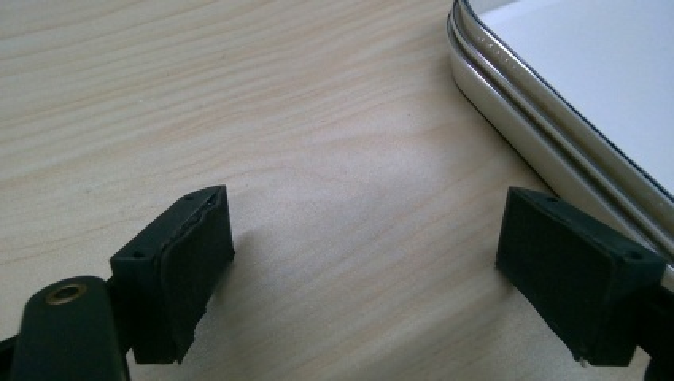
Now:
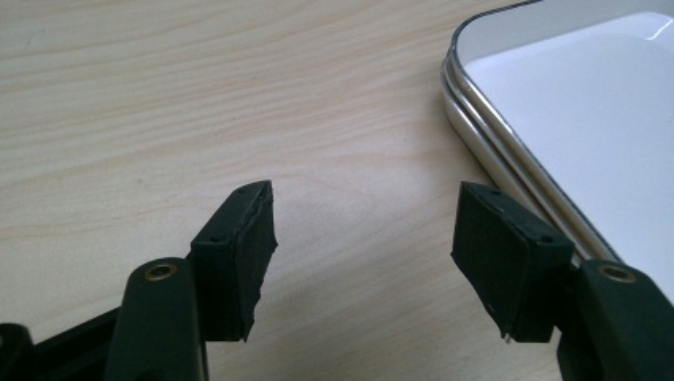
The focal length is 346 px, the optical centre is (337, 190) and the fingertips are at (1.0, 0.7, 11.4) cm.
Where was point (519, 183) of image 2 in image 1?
[561, 154]
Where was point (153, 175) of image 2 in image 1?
[105, 182]
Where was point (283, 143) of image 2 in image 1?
[263, 130]
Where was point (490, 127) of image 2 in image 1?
[519, 89]
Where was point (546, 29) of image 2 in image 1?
out of view
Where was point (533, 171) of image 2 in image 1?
[583, 137]
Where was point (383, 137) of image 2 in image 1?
[383, 114]
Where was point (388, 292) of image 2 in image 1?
[409, 305]
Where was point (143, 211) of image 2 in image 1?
[94, 229]
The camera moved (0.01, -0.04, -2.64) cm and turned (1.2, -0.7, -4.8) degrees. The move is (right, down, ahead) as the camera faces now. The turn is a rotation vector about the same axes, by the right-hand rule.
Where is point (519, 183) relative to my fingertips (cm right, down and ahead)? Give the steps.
Same point in image 1: (561, 154)
Lens distortion: small
With the camera's turn undone = (561, 154) rotated by (-1.2, 0.7, 4.8) degrees = (569, 180)
Disparity in x = 569 - 519 = 50 px
Pixels from centre = 569 - 337 = 232 px
Depth = (focal length * move right - pixels from centre * move ahead) / disparity = (346 * 0.01 - 232 * (-2.64)) / 50 = (3.46 - (-612.48)) / 50 = 615.94 / 50 = 12.3 cm
Right of the camera = (x - centre x) * depth / focal length = (519 - 337) * 12.3 / 346 = 6.5 cm
Down from the camera = (y - centre y) * depth / focal length = (183 - 190) * 12.3 / 346 = -0.2 cm
From the fingertips = (right, down, depth) - fingertips = (6.5, -0.2, 12.3) - (1.0, 0.7, 11.4) = (5.5, -0.9, 0.9) cm
Between the fingers? no
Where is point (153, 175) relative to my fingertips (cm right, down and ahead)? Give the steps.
Same point in image 1: (105, 182)
Lens distortion: small
With the camera's turn undone = (105, 182) rotated by (-1.2, 0.7, 4.8) degrees = (112, 170)
Disparity in x = 112 - 153 = -41 px
Pixels from centre = 112 - 337 = -225 px
Depth = (focal length * move right - pixels from centre * move ahead) / disparity = (346 * 0.01 - (-225) * (-2.64)) / (-41) = (3.46 - 594) / (-41) = -590.54 / (-41) = 14.4 cm
Right of the camera = (x - centre x) * depth / focal length = (153 - 337) * 14.4 / 346 = -7.7 cm
Down from the camera = (y - centre y) * depth / focal length = (175 - 190) * 14.4 / 346 = -0.6 cm
From the fingertips = (right, down, depth) - fingertips = (-7.7, -0.6, 14.4) - (1.0, 0.7, 11.4) = (-8.7, -1.3, 3.0) cm
Between the fingers? no
